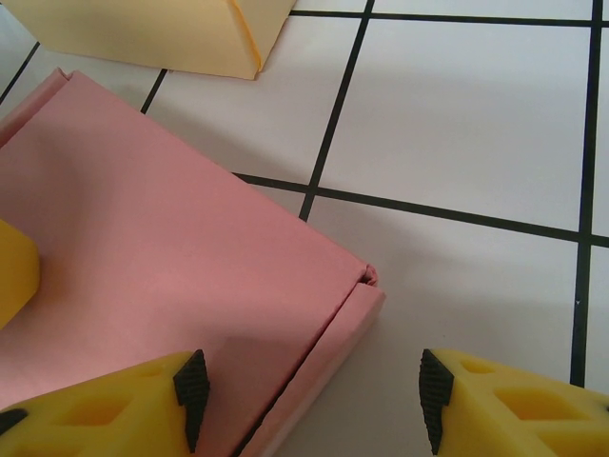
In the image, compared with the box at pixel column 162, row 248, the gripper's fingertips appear lower.
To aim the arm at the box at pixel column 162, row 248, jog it 0.047 m to the left and 0.016 m up.
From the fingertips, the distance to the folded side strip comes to 0.006 m.
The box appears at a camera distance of 0.117 m.
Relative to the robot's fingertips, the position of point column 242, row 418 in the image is lower.
